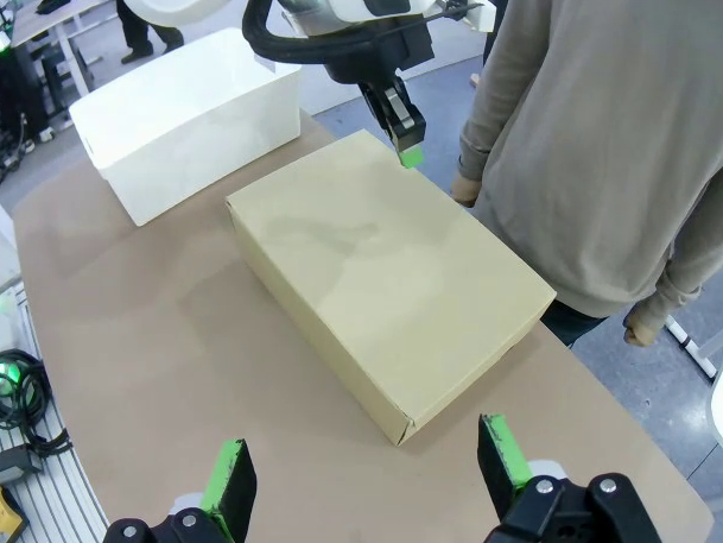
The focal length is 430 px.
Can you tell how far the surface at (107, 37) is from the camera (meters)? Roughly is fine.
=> Its depth is about 3.14 meters.
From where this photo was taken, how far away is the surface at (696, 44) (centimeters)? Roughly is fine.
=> The camera is 30 centimeters from the surface at (696, 44).
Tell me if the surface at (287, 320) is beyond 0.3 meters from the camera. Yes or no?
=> yes
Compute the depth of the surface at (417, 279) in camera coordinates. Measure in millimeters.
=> 439 millimeters or so.
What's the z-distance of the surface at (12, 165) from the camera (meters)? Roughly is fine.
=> That's 2.12 meters.
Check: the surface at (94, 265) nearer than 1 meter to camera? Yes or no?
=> yes
